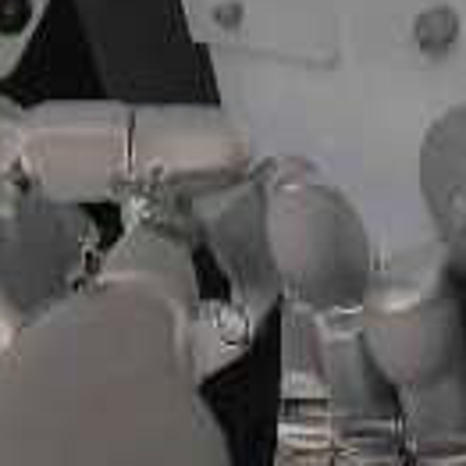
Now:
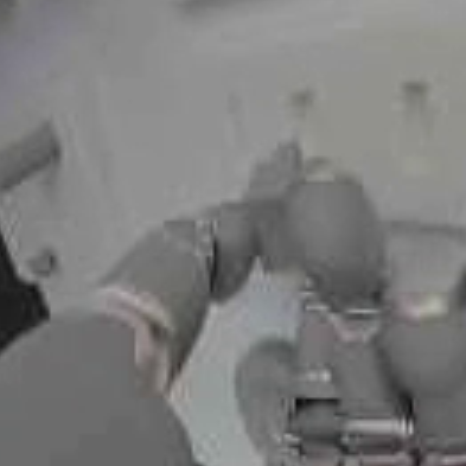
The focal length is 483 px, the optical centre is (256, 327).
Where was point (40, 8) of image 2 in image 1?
out of view
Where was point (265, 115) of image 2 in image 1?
out of view
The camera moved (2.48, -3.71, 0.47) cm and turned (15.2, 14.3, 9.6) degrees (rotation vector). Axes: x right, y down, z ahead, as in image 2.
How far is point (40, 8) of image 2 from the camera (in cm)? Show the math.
Match in image 1: out of view, so can't triangulate
Depth ≈ 19.0 cm
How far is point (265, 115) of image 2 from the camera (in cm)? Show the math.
Match in image 1: out of view, so can't triangulate
Depth ≈ 14.5 cm
